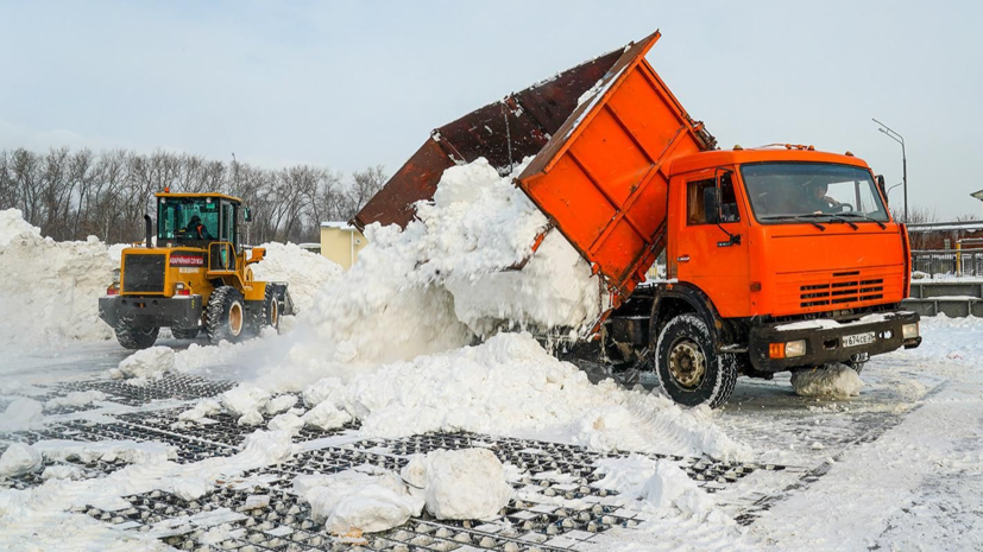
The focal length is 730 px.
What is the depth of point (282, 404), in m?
7.316
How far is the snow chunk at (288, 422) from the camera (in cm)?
628.1
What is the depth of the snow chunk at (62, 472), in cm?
488.3
